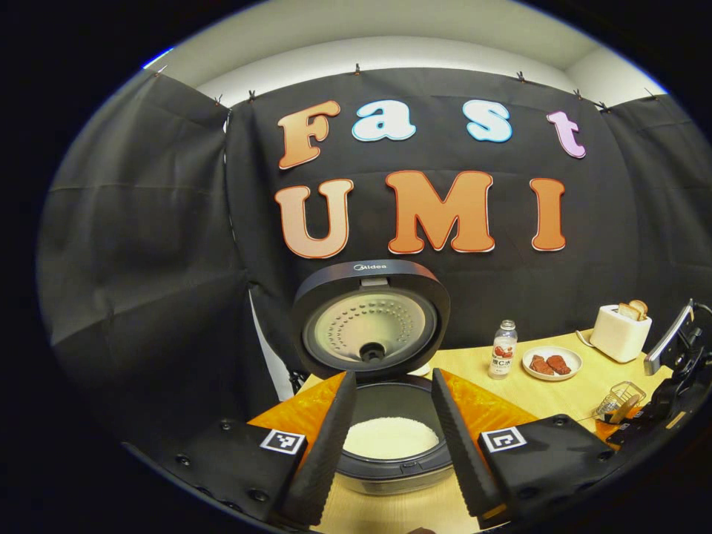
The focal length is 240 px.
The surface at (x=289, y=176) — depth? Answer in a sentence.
The surface at (x=289, y=176) is at a depth of 883mm.
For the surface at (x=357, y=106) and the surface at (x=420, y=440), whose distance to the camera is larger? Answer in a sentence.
Of the surface at (x=357, y=106) and the surface at (x=420, y=440), the one farther from the camera is the surface at (x=357, y=106).
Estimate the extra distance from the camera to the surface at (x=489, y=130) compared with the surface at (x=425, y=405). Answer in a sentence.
The range offset of the surface at (x=489, y=130) beyond the surface at (x=425, y=405) is 247mm.
